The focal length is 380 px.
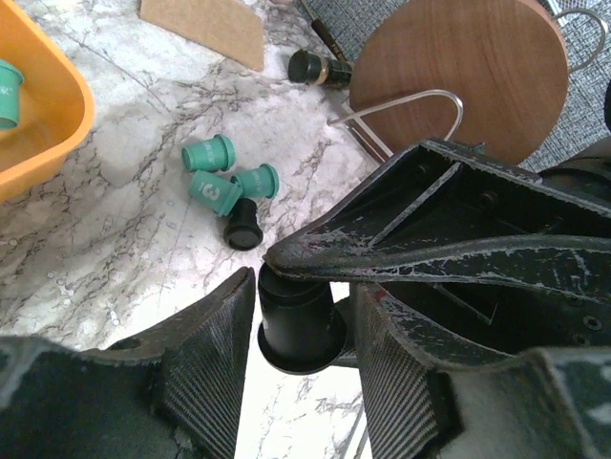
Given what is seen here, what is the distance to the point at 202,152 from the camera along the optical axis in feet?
1.130

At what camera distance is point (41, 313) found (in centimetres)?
25.1

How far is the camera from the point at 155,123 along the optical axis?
357 mm

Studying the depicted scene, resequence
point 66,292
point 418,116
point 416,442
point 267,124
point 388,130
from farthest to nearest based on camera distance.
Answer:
point 388,130, point 418,116, point 267,124, point 66,292, point 416,442

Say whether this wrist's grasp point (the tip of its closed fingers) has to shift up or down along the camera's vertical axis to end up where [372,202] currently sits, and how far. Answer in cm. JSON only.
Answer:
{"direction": "up", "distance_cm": 2.9}

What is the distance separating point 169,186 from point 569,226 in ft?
1.011

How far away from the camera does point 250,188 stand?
0.367 metres

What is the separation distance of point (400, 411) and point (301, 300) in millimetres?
64

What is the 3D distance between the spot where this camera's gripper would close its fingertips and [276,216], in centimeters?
25.8

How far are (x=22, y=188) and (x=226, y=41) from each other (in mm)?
295

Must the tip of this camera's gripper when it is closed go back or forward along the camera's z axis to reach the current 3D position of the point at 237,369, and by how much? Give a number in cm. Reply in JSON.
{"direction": "back", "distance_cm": 3.6}

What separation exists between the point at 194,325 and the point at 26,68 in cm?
29.4

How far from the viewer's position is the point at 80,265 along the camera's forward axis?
0.902 ft

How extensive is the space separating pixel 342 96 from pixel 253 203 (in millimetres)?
289

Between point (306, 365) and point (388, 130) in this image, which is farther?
point (388, 130)

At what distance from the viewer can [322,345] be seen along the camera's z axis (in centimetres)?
14.4

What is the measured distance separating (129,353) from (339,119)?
0.486 m

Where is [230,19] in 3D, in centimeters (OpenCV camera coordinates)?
(-9.4, -26.5, 46.6)

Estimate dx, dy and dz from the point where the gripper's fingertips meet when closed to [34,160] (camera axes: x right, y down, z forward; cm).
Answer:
(-15.5, -6.0, 7.1)

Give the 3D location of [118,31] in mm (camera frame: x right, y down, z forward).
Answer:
(-186, -199, 369)

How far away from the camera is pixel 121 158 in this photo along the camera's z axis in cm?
32.4

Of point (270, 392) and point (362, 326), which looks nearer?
point (362, 326)

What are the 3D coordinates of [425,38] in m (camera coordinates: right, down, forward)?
(0.136, -0.217, 0.419)

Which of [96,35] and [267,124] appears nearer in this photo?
[96,35]

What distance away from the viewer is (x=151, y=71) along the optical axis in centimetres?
37.6

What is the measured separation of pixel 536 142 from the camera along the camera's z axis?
0.444m

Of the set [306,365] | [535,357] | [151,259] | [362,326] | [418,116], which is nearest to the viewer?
[535,357]
